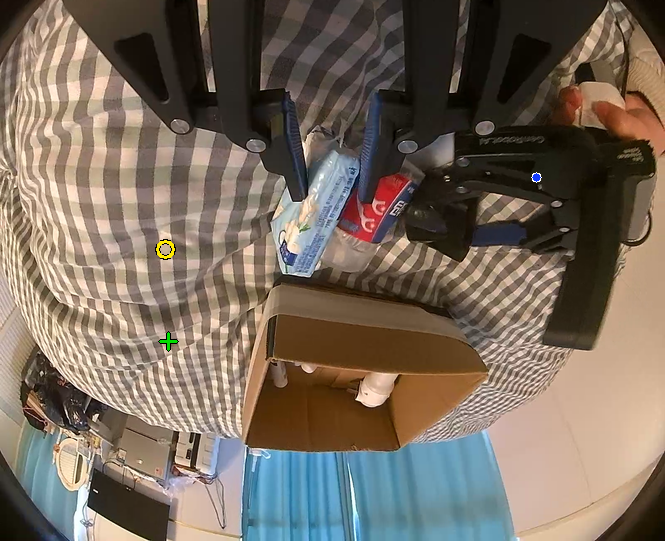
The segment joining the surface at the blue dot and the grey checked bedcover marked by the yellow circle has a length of 21.7 cm.
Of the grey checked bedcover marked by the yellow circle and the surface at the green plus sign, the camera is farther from the surface at the green plus sign.
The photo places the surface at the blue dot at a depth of 9.4 cm.
